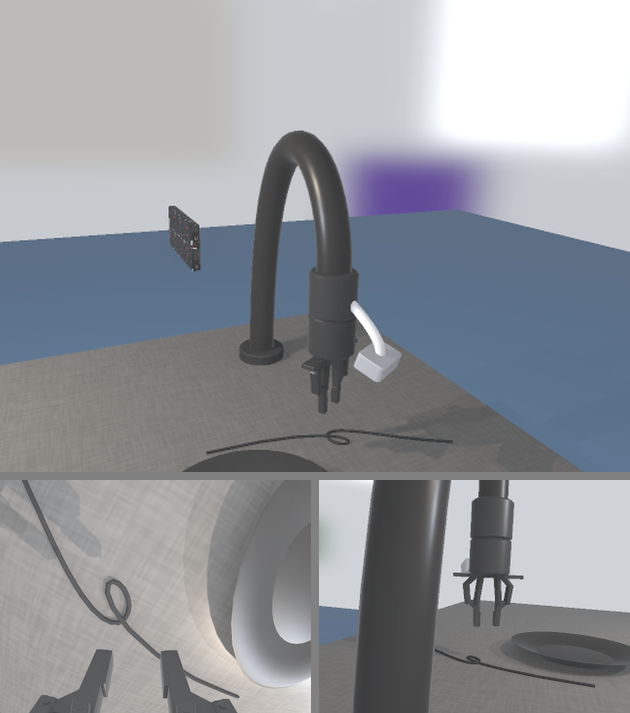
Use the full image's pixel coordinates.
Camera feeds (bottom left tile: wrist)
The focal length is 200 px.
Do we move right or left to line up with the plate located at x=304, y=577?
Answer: right
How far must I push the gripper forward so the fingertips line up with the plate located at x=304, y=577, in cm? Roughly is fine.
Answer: 6
